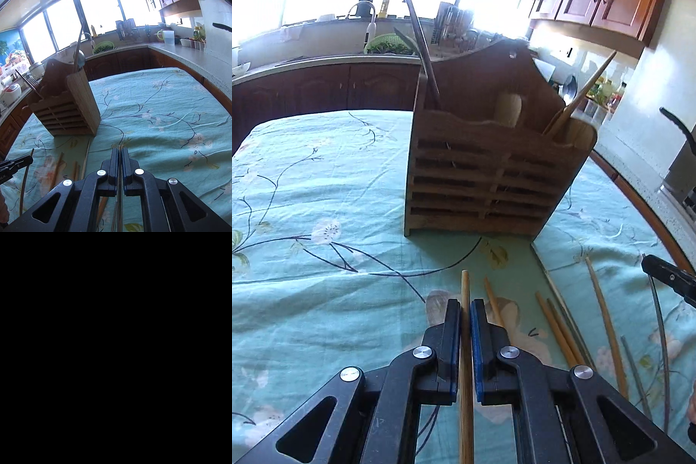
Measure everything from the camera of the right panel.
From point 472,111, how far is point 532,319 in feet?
0.611

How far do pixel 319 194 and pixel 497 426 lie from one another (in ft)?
0.889

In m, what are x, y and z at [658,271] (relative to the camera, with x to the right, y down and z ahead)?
(0.182, 0.033, 0.163)

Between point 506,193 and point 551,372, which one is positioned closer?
point 551,372

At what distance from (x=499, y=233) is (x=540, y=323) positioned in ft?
0.338

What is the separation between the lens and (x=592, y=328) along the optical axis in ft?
0.624

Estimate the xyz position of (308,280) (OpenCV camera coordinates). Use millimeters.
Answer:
(-124, 36, 156)

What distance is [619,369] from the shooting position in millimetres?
161

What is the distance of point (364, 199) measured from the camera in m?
0.232

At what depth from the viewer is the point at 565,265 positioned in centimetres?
24.0

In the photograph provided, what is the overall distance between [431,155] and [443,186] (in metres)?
0.029

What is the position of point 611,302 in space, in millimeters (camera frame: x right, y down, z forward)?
(165, 77, 218)

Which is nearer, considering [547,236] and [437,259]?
[437,259]

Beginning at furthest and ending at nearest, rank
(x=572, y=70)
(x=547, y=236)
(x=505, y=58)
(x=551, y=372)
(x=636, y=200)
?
(x=572, y=70)
(x=636, y=200)
(x=547, y=236)
(x=505, y=58)
(x=551, y=372)

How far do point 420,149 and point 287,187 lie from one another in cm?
18.9

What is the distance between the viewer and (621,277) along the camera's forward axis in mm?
249

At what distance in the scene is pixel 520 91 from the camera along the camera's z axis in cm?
18.2

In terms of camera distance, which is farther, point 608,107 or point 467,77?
point 608,107

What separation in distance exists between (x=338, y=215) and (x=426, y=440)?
0.682 ft

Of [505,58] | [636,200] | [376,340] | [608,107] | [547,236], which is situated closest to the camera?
[376,340]

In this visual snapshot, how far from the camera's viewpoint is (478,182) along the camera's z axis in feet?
0.613

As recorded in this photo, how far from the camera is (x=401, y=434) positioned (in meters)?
0.037

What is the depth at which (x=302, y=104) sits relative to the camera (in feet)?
2.818
